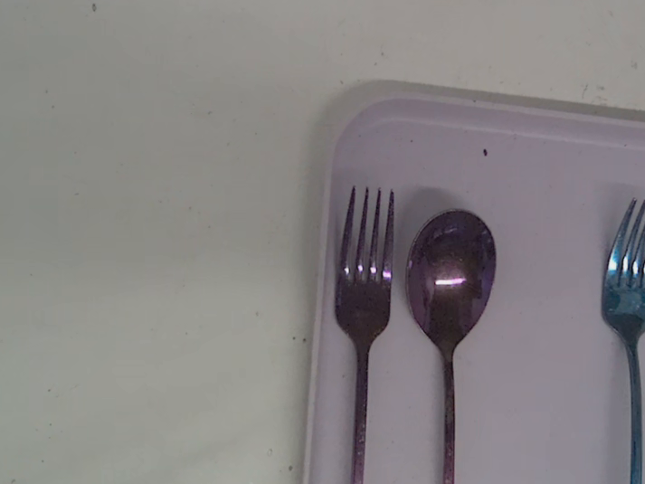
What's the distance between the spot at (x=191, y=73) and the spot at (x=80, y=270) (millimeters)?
Straight line: 89 mm.
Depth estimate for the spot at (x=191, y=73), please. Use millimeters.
258 mm or so.
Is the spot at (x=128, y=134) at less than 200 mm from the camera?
No
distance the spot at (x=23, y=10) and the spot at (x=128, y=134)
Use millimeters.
About 65 mm apart.
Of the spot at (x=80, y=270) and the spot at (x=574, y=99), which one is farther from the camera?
That would be the spot at (x=574, y=99).
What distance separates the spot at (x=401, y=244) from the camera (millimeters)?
I'd estimate 265 mm.
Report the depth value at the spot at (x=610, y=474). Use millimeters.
That's 275 mm.
